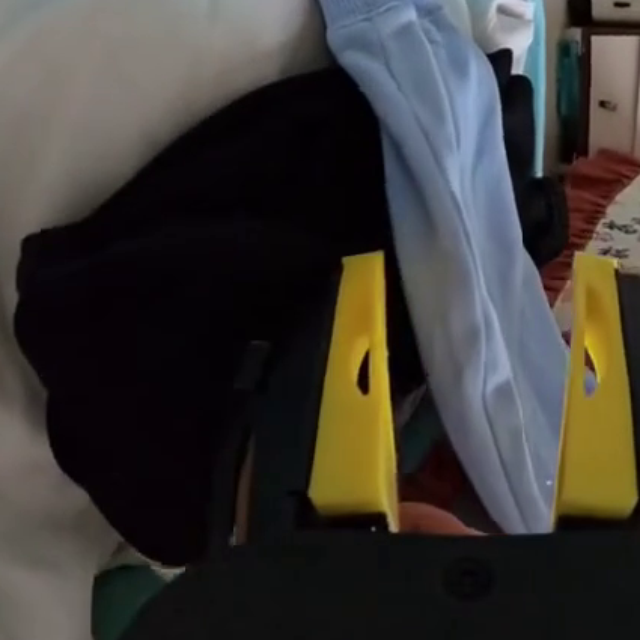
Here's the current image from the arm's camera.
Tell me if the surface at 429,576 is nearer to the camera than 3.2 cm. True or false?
false

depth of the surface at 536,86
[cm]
About 32.4 cm from the camera.

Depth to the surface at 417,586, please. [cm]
Depth: 5.1 cm.

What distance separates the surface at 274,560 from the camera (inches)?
Close to 2.3 in.

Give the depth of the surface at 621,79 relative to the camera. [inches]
That's 40.4 in.

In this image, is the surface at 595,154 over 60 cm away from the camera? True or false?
true

